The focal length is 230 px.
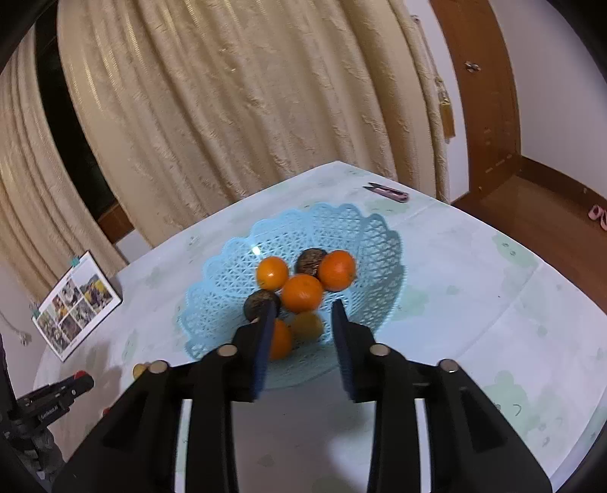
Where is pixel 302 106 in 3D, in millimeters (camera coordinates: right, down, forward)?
(6, -475, 676)

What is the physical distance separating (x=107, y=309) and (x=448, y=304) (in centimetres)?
60.9

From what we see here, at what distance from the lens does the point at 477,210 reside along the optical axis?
4.074ft

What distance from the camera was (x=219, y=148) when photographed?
1.877ft

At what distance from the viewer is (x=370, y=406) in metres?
0.134

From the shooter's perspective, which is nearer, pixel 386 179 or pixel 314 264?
pixel 314 264

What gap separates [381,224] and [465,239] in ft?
0.366

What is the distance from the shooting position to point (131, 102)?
406mm

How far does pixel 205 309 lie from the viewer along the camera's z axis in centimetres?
22.4

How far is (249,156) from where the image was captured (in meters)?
0.713

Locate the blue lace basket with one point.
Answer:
(224, 288)

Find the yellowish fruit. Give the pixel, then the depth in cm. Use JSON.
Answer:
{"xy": [307, 325], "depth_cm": 18.4}

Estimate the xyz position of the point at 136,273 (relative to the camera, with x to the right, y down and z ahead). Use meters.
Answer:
(-0.393, 0.059, 0.455)

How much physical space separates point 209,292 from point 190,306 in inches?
1.25

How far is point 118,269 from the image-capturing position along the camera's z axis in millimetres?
656

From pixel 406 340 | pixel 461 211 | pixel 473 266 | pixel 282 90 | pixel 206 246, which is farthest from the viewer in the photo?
pixel 282 90

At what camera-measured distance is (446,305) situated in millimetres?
170

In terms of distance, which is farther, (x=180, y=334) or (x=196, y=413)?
(x=180, y=334)

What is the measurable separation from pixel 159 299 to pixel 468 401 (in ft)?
1.394
